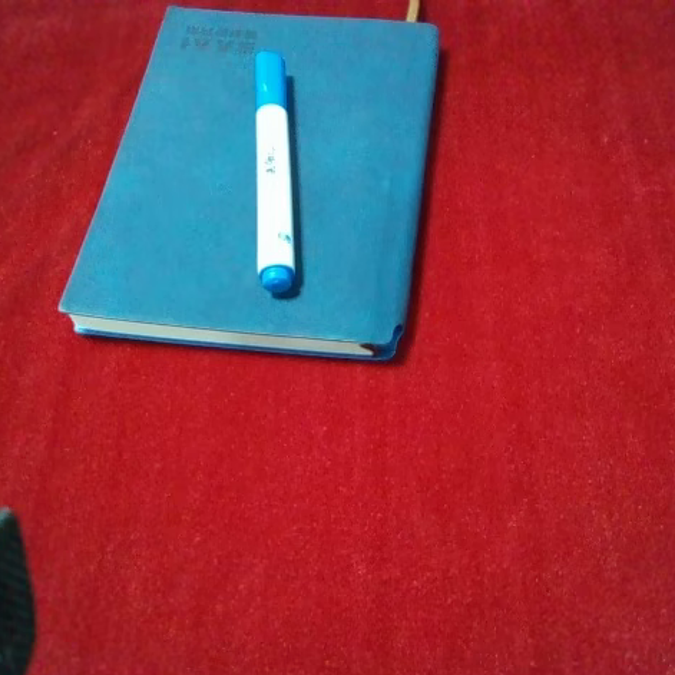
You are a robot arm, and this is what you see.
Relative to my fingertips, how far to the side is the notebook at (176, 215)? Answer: 85 mm left
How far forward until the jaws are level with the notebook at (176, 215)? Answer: 299 mm
